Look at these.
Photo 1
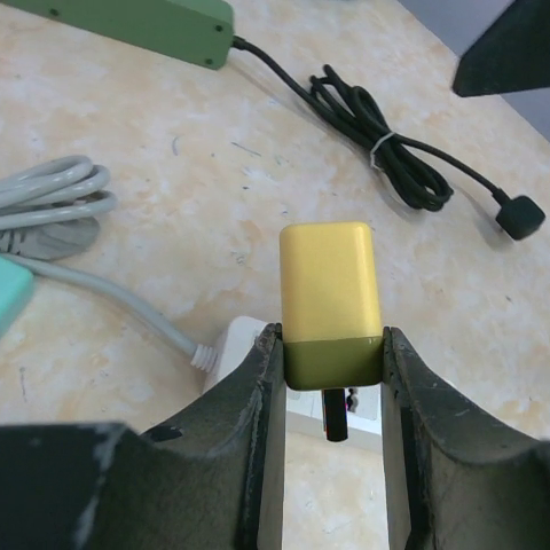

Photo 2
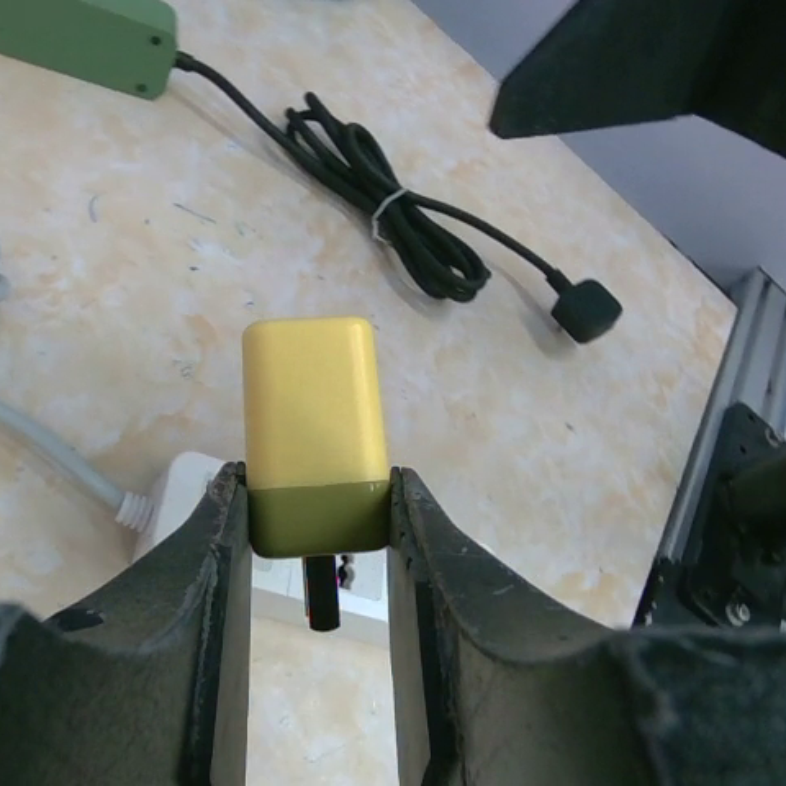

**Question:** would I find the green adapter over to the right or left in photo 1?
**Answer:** left

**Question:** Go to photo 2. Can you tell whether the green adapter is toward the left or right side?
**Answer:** left

